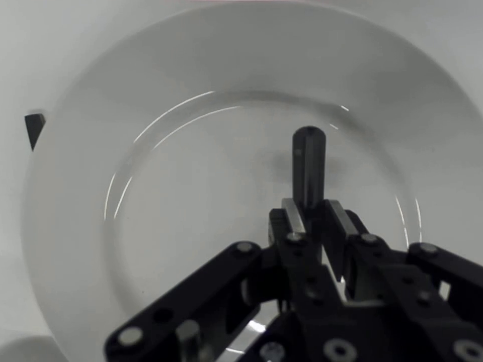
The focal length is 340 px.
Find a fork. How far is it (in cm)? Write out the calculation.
Location: (309, 158)
Endpoints: (307, 208), (309, 126)
Span in the image = sqrt((309 - 307)^2 + (208 - 126)^2) = 82 px
Physical span ≈ 3.9 cm
Depth = focal length * physical span / span in the image = 340 * 3.9 / 82 = 16.2 cm
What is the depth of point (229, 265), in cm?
11.1
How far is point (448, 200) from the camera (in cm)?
18.7
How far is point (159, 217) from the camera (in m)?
0.206
